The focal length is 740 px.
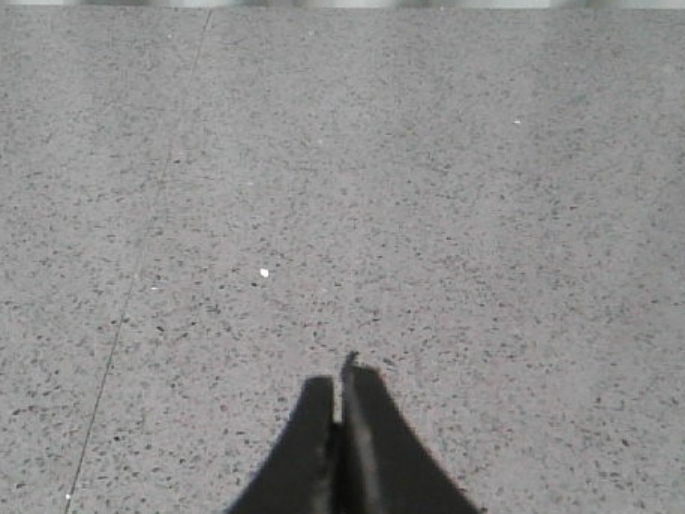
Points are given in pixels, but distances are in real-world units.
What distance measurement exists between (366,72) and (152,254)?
223mm

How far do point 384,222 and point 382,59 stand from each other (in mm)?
184

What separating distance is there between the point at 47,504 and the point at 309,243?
0.565 feet

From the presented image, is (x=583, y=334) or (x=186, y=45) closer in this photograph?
(x=583, y=334)

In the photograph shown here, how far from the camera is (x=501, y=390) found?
0.320 meters

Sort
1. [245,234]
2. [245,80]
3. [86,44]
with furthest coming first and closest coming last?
[86,44] > [245,80] > [245,234]

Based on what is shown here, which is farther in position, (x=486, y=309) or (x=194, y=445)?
(x=486, y=309)

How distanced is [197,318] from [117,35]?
11.84 inches

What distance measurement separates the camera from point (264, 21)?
0.571 meters

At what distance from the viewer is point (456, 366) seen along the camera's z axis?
0.329 meters

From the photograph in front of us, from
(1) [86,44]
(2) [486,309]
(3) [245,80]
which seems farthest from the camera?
(1) [86,44]

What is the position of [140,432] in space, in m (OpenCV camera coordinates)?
(-0.082, 0.070, 0.301)

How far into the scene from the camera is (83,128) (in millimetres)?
457

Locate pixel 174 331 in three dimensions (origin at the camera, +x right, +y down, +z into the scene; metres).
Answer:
(-0.077, 0.034, 0.339)

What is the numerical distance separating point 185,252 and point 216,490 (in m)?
0.135

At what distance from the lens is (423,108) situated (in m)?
0.484

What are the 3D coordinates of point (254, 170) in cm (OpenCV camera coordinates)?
(-5.2, -5.1, 43.0)

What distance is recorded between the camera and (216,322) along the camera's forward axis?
0.343 m

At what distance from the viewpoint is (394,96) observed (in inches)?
19.48

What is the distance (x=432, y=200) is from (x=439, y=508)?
0.344 metres

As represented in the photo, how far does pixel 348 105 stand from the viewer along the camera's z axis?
0.484 metres

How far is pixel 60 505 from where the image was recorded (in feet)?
0.910

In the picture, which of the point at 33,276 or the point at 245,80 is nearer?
the point at 33,276
